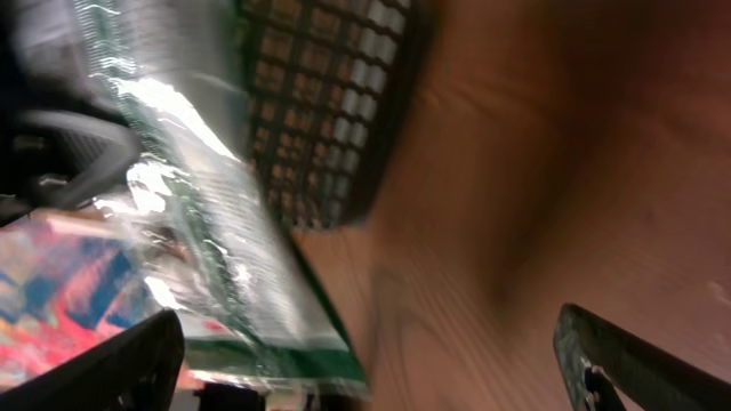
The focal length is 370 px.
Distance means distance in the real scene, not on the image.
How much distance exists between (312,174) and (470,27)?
9.77 inches

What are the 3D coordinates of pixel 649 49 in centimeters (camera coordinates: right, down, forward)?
(14.7, -7.9, 18.8)

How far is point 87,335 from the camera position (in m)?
0.929

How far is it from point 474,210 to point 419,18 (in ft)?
0.897

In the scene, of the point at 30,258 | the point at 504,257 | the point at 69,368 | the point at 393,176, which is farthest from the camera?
the point at 30,258

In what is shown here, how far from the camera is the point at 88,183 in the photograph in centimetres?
18.5

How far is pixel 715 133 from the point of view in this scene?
0.498 ft

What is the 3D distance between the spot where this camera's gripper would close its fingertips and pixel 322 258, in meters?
0.647

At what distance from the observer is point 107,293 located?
0.915m

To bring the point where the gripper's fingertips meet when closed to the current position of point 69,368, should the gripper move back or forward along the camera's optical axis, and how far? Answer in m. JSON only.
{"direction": "back", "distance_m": 0.031}

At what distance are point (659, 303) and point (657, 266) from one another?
0.051 ft

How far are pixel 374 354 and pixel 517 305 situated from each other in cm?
22.6

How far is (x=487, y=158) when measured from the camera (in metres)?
0.297

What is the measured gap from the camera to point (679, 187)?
0.526 ft

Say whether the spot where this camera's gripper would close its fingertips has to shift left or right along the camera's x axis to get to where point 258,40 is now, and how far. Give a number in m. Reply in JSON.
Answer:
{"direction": "left", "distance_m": 0.112}

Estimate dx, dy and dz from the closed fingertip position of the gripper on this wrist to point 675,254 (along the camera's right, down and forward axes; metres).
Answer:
(0.133, -0.014, 0.061)

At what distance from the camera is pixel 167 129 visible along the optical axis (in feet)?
0.521

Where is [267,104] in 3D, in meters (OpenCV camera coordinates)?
(-0.109, -0.115, 0.428)

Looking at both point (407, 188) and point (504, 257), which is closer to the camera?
point (504, 257)

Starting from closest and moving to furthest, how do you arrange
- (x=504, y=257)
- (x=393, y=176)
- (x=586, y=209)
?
(x=586, y=209) < (x=504, y=257) < (x=393, y=176)

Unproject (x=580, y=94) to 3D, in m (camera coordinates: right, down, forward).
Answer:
(0.132, -0.066, 0.222)

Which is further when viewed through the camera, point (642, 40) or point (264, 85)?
point (264, 85)

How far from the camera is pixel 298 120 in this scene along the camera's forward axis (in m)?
0.447

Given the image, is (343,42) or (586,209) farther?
(343,42)

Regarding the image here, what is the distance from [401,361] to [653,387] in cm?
31.3

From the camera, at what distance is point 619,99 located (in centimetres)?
19.7

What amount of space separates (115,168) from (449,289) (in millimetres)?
247
